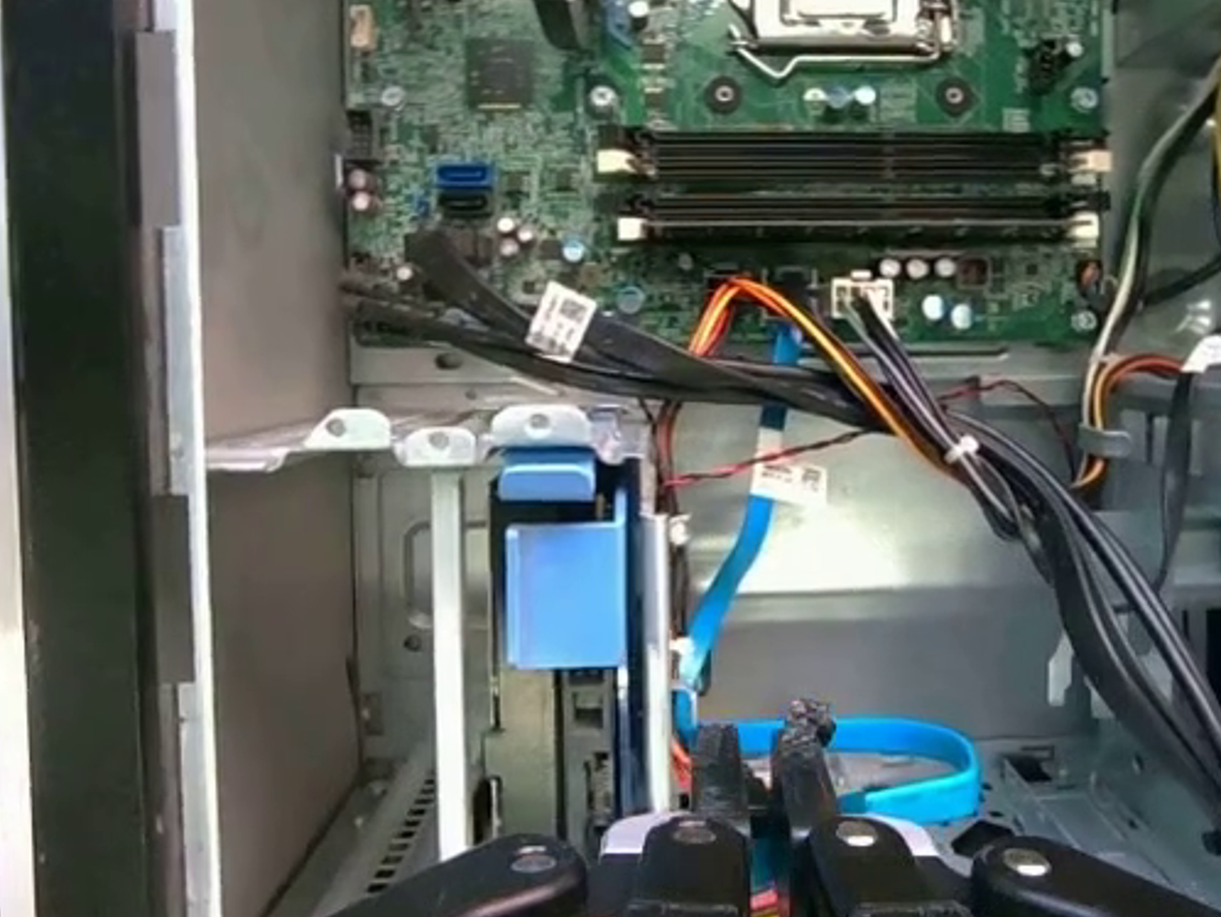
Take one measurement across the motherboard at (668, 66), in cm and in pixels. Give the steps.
Actual size ≈ 24.3 cm
Edge pixels: (346, 66), (1102, 66)
Apparent size = 1102 - 346 = 756 px
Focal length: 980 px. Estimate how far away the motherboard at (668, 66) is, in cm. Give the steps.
Depth = focal length * actual size / apparent size = 980 * 24.3 / 756 = 31.5 cm
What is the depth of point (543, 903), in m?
0.10
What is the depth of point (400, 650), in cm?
32.7
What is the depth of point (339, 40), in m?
0.31
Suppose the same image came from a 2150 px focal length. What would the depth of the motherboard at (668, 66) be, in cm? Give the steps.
Depth = focal length * actual size / apparent size = 2150 * 24.3 / 756 = 69.1 cm
